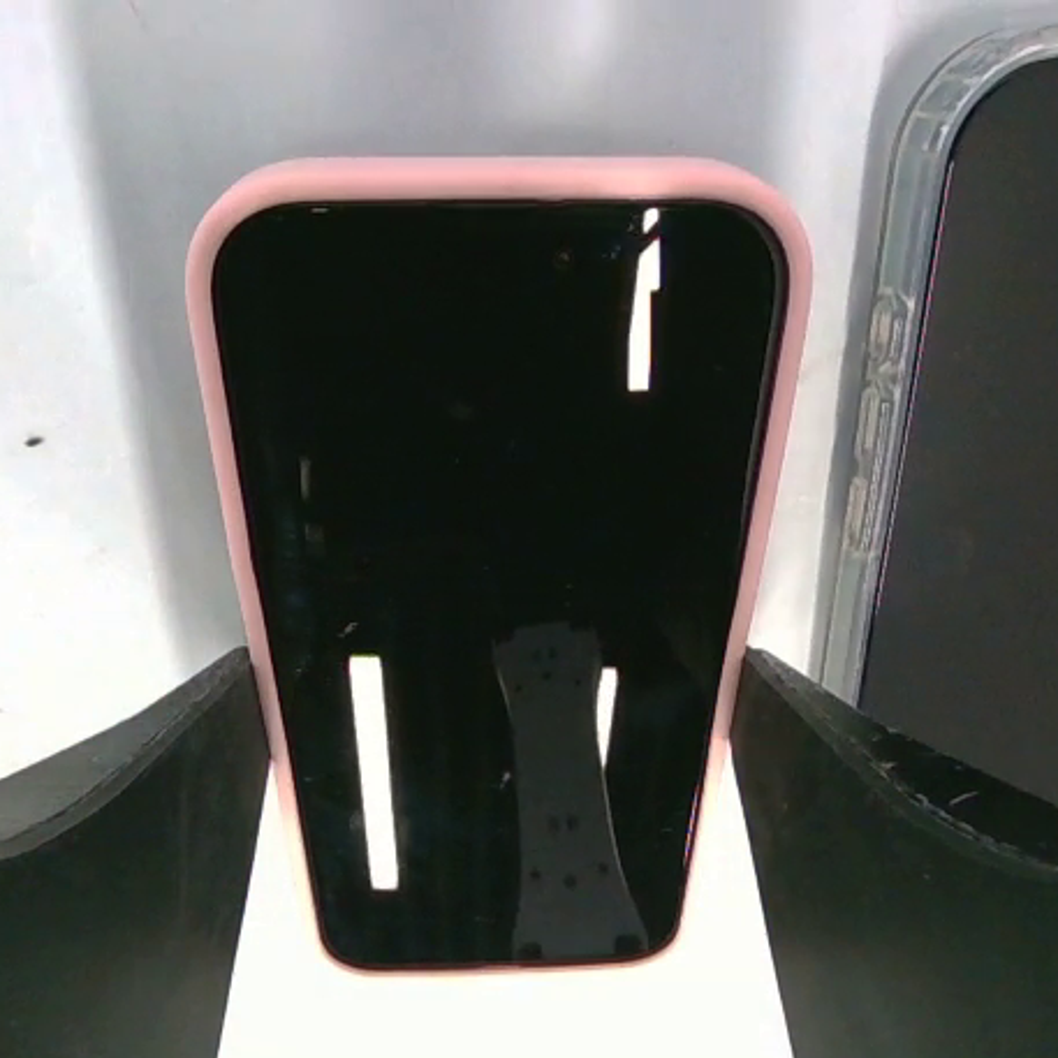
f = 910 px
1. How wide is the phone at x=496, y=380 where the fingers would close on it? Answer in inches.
I'd estimate 3.0 inches.
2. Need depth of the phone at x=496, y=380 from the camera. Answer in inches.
Depth: 4.6 inches.
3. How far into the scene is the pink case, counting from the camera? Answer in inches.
Approximately 4.1 inches.
